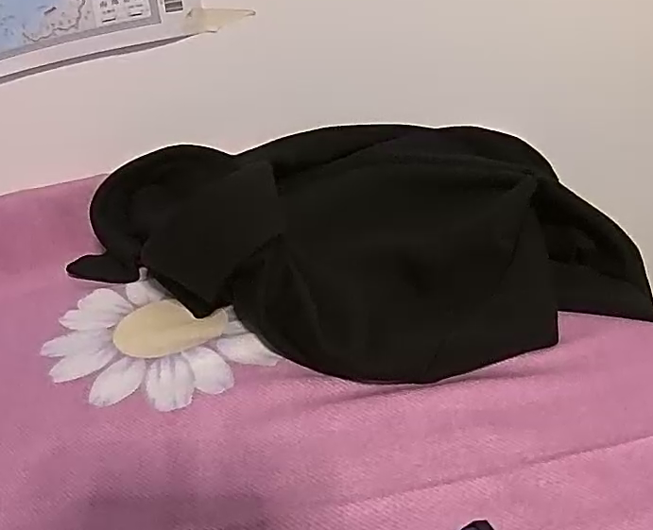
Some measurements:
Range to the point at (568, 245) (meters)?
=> 0.331m
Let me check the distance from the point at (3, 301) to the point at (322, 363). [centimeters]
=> 23.3cm
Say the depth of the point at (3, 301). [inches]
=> 13.9in
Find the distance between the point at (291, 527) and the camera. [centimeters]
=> 20.3cm
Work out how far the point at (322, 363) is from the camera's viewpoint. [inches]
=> 10.6in
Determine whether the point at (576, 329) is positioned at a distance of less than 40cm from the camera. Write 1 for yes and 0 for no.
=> 1
